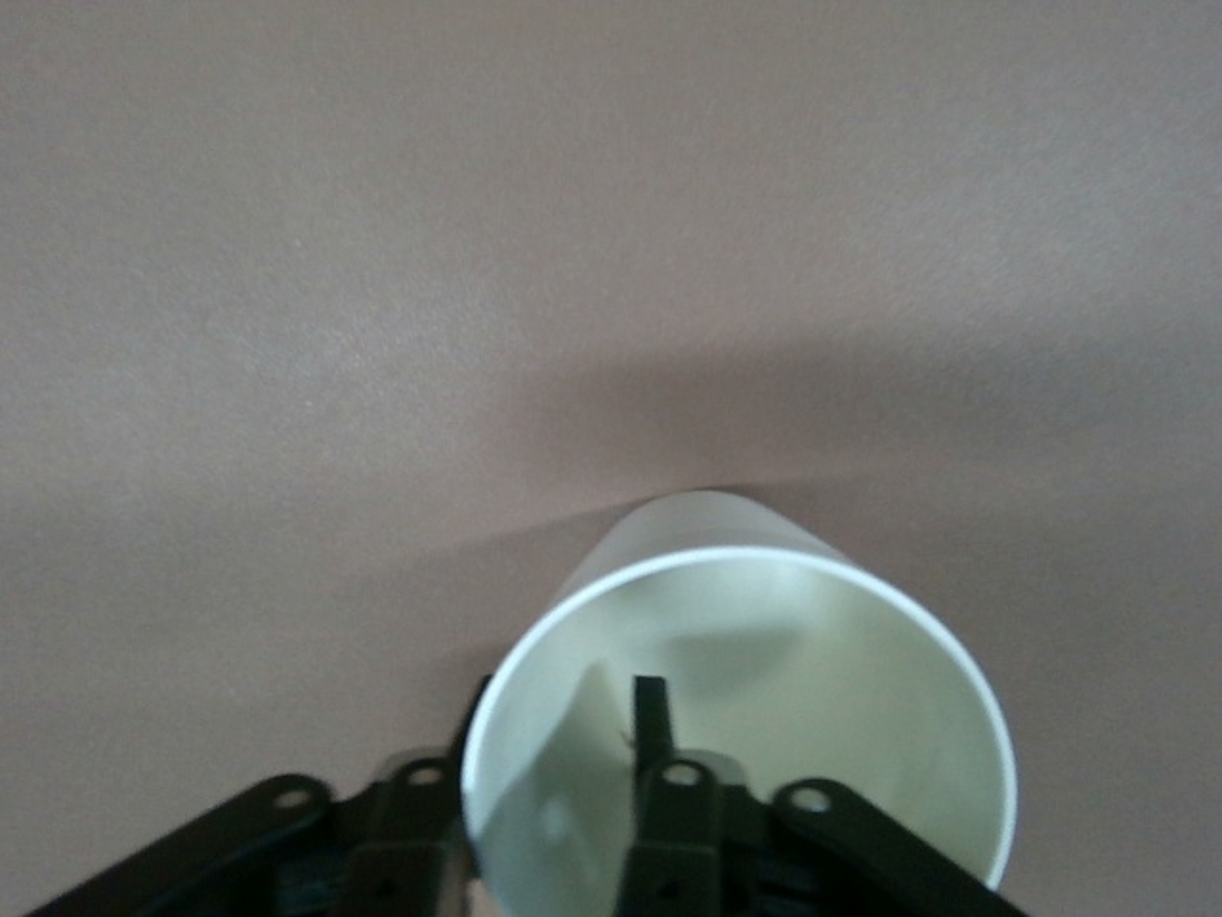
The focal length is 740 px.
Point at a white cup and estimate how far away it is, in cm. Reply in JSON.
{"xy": [808, 669], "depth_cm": 17.0}
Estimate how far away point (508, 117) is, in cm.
17.4
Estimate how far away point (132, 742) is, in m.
0.192
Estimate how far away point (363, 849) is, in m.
0.093
